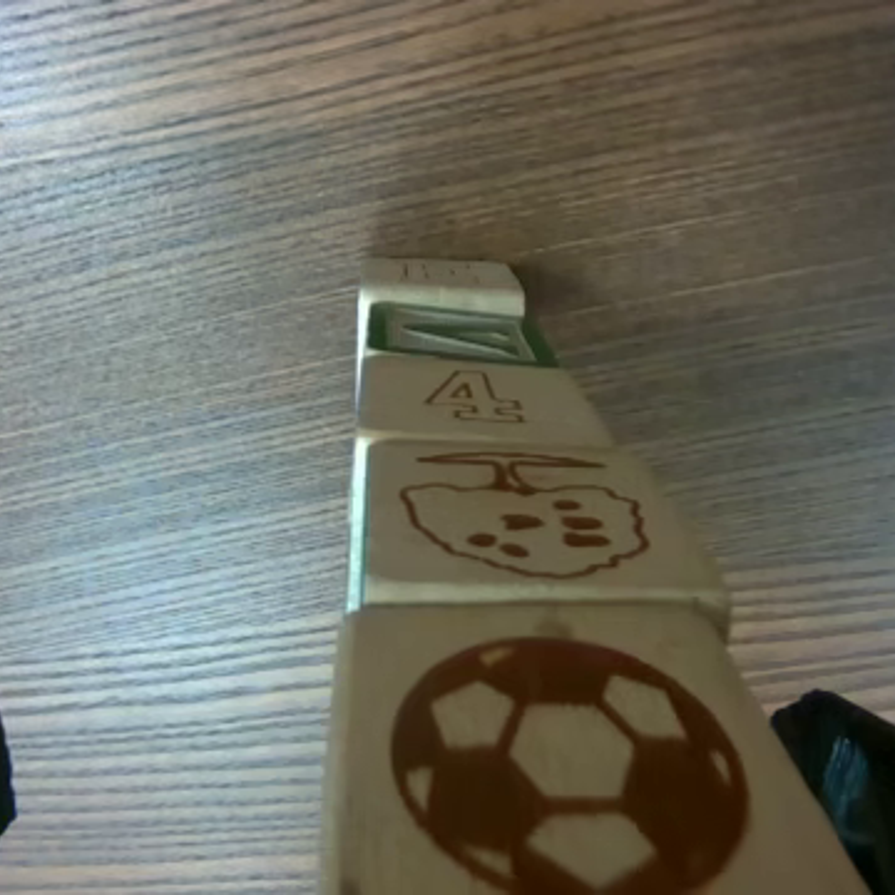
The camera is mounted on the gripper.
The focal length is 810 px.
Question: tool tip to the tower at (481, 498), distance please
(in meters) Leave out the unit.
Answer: 0.035

